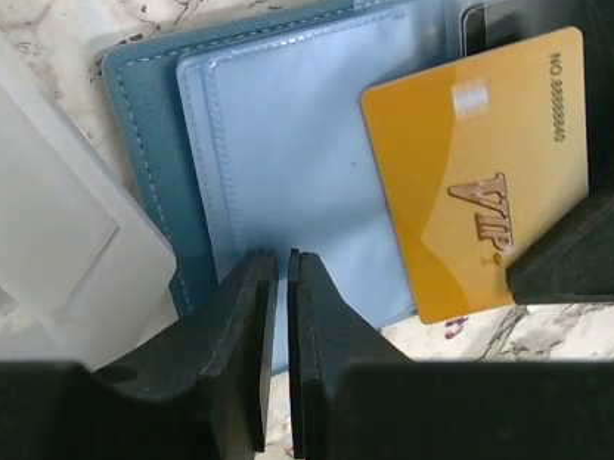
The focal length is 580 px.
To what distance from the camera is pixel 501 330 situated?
0.707 ft

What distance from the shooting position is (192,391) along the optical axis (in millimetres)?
66

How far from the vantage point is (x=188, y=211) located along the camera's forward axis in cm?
14.3

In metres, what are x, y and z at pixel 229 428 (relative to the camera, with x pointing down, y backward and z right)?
(0.029, -0.087, -0.011)

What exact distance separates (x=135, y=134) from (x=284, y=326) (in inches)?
2.83

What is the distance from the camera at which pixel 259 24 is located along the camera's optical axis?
0.423 feet

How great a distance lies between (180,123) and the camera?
132 mm

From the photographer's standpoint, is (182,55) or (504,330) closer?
(182,55)

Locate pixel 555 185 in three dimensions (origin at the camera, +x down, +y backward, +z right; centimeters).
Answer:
(-1.2, -15.8, 6.8)

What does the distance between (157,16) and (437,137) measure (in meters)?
0.07

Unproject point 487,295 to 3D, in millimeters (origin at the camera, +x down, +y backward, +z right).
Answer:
(20, -178, 55)

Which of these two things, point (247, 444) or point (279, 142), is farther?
point (279, 142)

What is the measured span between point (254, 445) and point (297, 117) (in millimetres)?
76

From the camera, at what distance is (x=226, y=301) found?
109 millimetres

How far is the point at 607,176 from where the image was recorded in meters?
0.15

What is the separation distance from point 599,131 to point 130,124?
14.4 centimetres

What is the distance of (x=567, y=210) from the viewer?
16.1 centimetres

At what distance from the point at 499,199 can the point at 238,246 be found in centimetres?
7.3

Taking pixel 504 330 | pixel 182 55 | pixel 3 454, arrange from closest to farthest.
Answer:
pixel 3 454 → pixel 182 55 → pixel 504 330

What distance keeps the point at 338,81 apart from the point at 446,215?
0.05 m

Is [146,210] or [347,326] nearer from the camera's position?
[347,326]

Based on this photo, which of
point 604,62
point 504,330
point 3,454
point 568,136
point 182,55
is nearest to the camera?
point 3,454

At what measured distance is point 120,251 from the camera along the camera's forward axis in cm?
13.4
